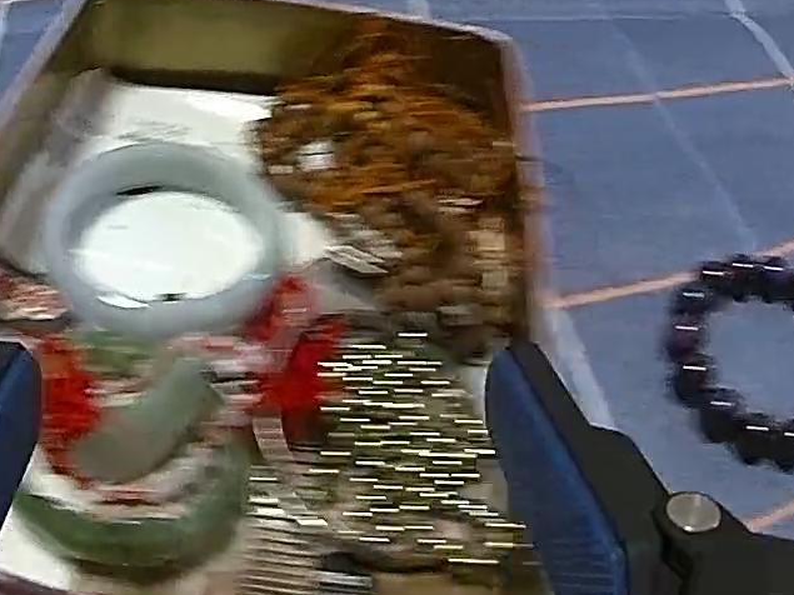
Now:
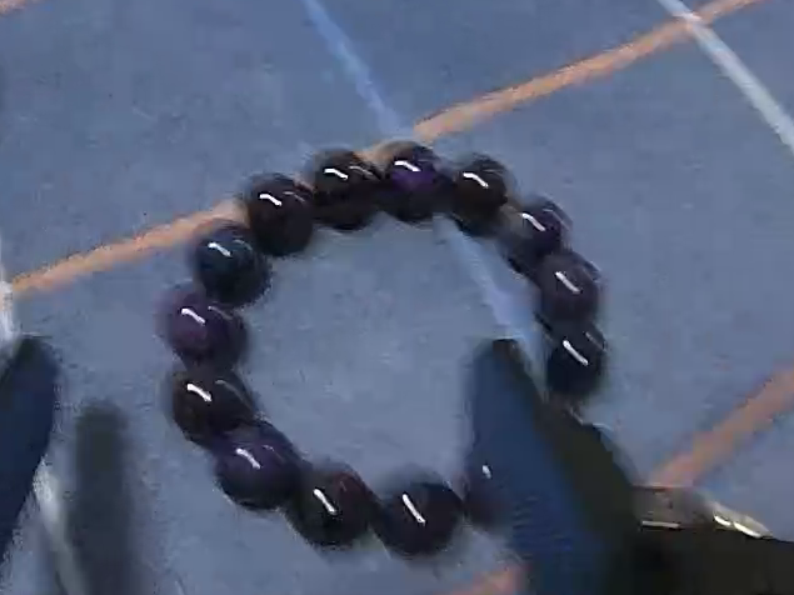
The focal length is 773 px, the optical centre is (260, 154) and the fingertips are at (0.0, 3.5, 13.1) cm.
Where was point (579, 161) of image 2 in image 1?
out of view
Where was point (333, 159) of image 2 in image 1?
[735, 258]
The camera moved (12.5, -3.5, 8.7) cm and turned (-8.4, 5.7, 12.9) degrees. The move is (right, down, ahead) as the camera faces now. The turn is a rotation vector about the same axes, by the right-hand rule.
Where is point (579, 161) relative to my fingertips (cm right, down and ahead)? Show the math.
Match in image 1: out of view, so can't triangulate
Estimated depth ≈ 15.9 cm
Right of the camera ≈ 7.0 cm
Down from the camera ≈ 0.2 cm
Offset = (right, down, depth) - fingertips = (7.0, 0.2, 15.9) - (0.0, 3.5, 13.1) = (7.0, -3.3, 2.8) cm
If I closed now, would that point be between the fingertips? no
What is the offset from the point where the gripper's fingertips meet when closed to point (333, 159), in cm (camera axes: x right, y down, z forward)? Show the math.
Match in image 1: (735, 258)
Lens distortion: too large to triangulate
Estimated depth ≈ 15.4 cm
Right of the camera = (x - centre x) × depth / focal length = (333 - 260) × 15.4 / 773 = 1.5 cm
Down from the camera = (y - centre y) × depth / focal length = (159 - 154) × 15.4 / 773 = 0.1 cm
Offset = (right, down, depth) - fingertips = (1.5, 0.1, 15.4) - (0.0, 3.5, 13.1) = (1.5, -3.4, 2.3) cm
If I closed now, would that point be between the fingertips? no
